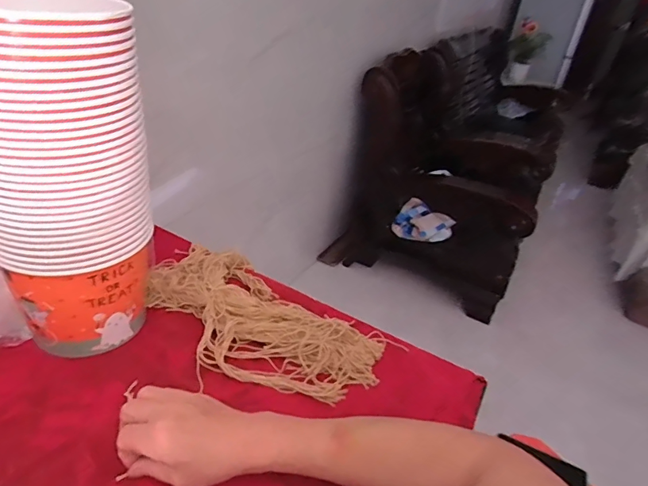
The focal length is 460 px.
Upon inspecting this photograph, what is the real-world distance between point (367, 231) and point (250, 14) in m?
1.01

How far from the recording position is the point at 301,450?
15.56 inches

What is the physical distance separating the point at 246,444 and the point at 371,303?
1799mm

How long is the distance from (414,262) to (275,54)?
3.412ft

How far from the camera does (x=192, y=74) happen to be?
1.82 meters

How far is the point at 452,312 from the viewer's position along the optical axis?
6.591 ft

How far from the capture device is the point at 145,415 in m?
0.41

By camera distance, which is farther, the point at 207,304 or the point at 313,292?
the point at 313,292

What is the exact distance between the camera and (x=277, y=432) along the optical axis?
399 mm

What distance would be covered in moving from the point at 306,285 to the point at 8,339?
168.6 cm

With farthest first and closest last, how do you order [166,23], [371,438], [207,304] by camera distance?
[166,23] → [207,304] → [371,438]

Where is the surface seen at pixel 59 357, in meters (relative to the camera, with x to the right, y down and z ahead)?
(-0.299, 0.130, 0.517)

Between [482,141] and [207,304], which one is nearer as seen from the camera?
[207,304]

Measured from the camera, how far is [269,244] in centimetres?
214.1

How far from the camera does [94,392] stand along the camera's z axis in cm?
47.9

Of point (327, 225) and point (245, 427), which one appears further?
point (327, 225)

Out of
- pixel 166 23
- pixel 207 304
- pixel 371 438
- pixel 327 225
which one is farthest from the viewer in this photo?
pixel 327 225

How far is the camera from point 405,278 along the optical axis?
6.840ft

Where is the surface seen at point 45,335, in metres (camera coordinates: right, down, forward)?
(-0.310, 0.103, 0.509)

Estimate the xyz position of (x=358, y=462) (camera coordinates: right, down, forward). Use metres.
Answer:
(0.030, 0.188, 0.393)

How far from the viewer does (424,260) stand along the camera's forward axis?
199.0 cm

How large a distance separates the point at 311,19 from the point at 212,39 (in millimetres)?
381

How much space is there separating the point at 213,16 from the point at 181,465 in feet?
5.32
